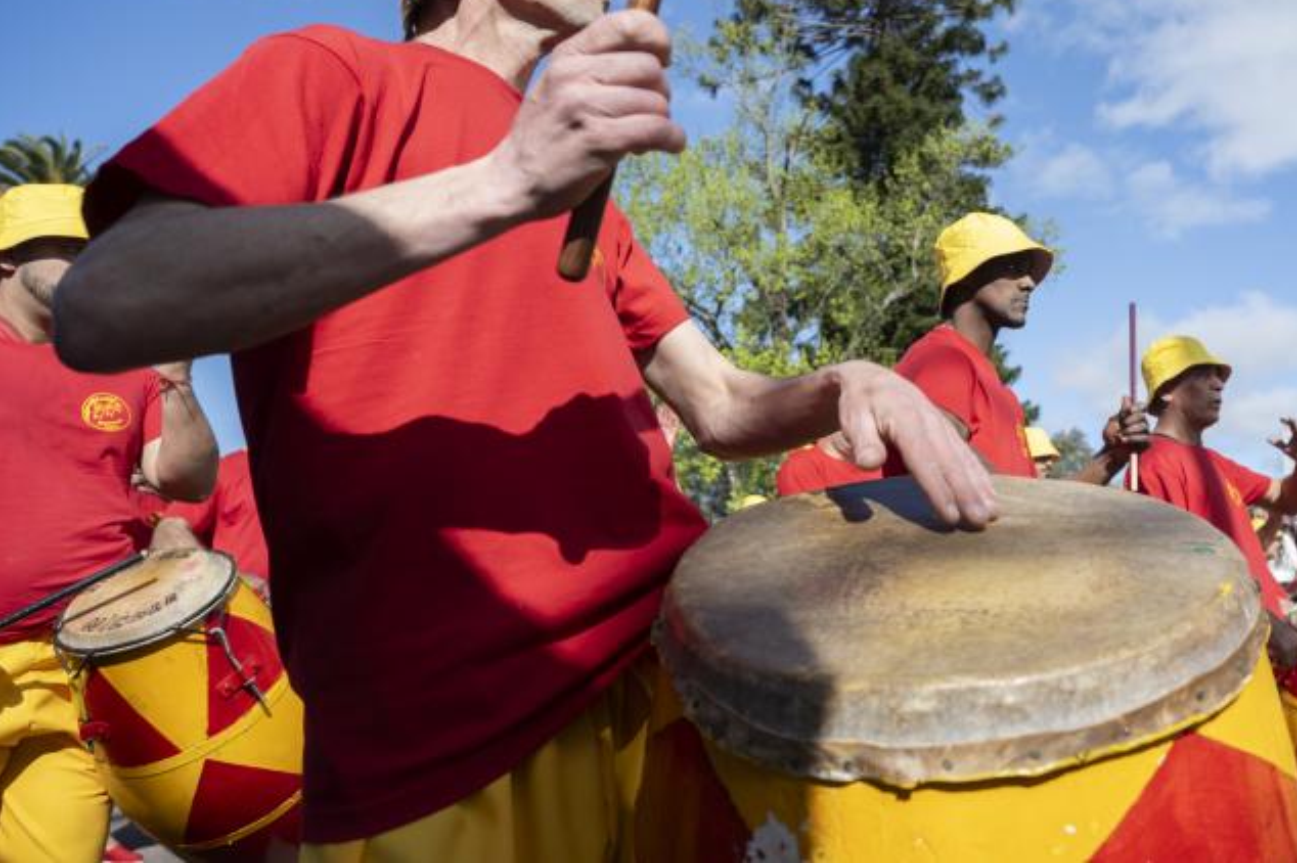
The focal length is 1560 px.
The man holding drumstick seen at (1222, 477) from the red t-shirt seen at (430, 432), distance?
Approximately 275 centimeters.
What's the real length of the red t-shirt seen at (430, 432), longest dimension?
It measures roughly 76 centimeters.
